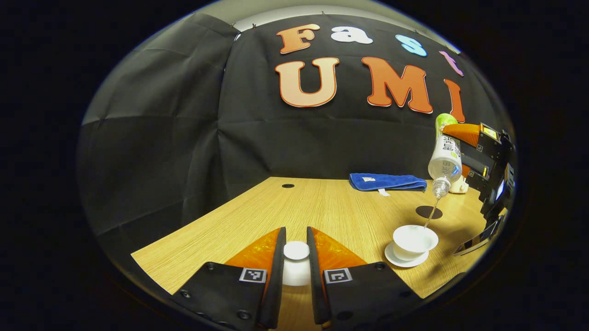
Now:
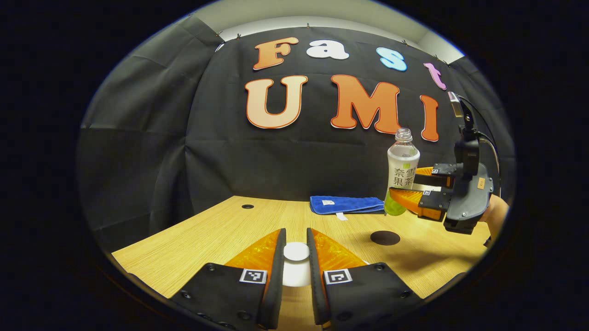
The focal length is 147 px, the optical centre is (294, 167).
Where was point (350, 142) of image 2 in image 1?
[387, 119]
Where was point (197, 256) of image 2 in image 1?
[247, 240]
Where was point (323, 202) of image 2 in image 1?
[363, 179]
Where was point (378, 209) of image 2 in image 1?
[417, 186]
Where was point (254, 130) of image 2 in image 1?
[290, 109]
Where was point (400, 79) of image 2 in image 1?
[423, 63]
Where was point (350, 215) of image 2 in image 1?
[391, 192]
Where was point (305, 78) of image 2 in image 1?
[336, 59]
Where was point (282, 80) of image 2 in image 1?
[313, 61]
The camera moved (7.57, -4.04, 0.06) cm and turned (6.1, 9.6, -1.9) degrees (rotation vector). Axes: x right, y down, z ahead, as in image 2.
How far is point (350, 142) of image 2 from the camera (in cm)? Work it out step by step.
In image 1: (387, 119)
Lens distortion: too large to triangulate
Estimated depth ≈ 62.5 cm
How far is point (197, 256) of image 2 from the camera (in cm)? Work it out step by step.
In image 1: (247, 240)
Lens distortion: too large to triangulate
Estimated depth ≈ 21.2 cm
